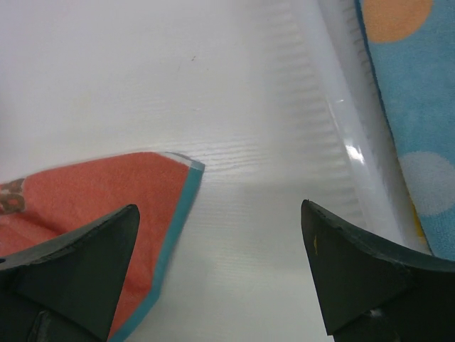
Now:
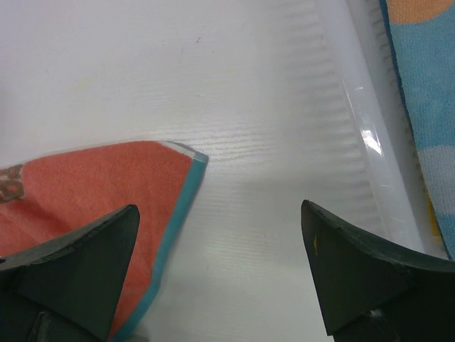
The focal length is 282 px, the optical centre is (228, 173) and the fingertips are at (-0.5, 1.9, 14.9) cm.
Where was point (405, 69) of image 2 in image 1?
[384, 83]
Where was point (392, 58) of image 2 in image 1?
[372, 73]
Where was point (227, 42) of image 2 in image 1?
[221, 60]
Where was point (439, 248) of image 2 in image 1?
[424, 247]
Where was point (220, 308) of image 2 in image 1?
[219, 314]
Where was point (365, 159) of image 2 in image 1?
[348, 165]
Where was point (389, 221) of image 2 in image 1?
[372, 221]
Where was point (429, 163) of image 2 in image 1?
[409, 168]
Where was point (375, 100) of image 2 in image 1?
[355, 111]
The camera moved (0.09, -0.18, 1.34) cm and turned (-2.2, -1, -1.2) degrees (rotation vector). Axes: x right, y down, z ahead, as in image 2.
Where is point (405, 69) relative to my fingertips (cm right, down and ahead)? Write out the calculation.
Same point in image 1: (384, 83)
Lens distortion: small, but the point shifts too little to triangulate reliably
Depth ≈ 18.3 cm
Right of the camera = (x - centre x) · depth / focal length = (405 - 228) · 18.3 / 282 = 11.5 cm
Down from the camera = (y - centre y) · depth / focal length = (69 - 173) · 18.3 / 282 = -6.7 cm
Offset = (right, down, depth) - fingertips = (11.5, -6.7, 18.3) - (-0.5, 1.9, 14.9) = (12.0, -8.6, 3.4) cm
Is that point where the fingertips would close? no
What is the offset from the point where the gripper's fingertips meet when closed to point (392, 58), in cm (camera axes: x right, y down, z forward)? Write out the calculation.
Same point in image 1: (372, 73)
Lens distortion: small
With the camera's turn undone = (372, 73) rotated by (2.2, 1, 1.2) degrees = (383, 63)
Shift in x = 383 - 392 = -9 px, too small to triangulate
Depth ≈ 19.7 cm
Right of the camera ≈ 11.6 cm
Down from the camera ≈ -8.1 cm
Offset = (right, down, depth) - fingertips = (11.6, -8.1, 19.7) - (-0.5, 1.9, 14.9) = (12.1, -10.0, 4.8) cm
Is that point where the fingertips would close? no
